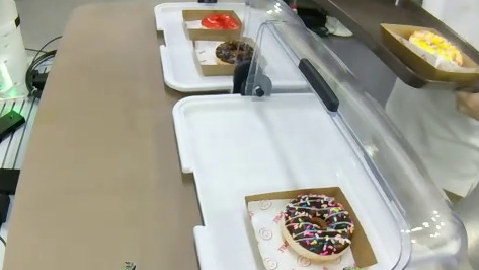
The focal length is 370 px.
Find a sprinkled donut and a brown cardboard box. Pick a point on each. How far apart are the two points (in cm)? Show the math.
Sprinkled donut: at (317, 229), depth ~ 43.6 cm
Brown cardboard box: at (191, 15), depth ~ 92.7 cm
Difference across the image ~ 52.5 cm
Depth difference = 92.7 - 43.6 = 49.1 cm
Distance = sqrt(difference across the image**2 + depth difference**2) = sqrt(52.5**2 + 49.1**2) = 71.9 cm
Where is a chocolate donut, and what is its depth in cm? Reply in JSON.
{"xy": [230, 52], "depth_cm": 76.6}
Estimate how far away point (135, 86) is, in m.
0.70
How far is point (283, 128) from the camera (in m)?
0.62
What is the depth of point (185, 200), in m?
0.51
